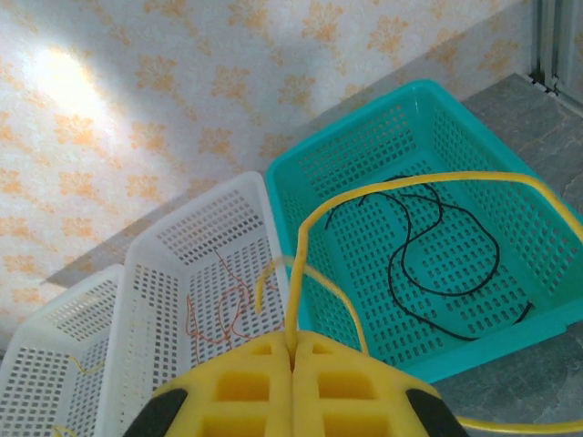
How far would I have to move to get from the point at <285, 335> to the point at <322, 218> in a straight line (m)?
Going straight from the point at <285, 335> to the point at <322, 218> covers 0.470 metres.

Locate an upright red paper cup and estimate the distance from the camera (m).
There isn't an upright red paper cup in this view.

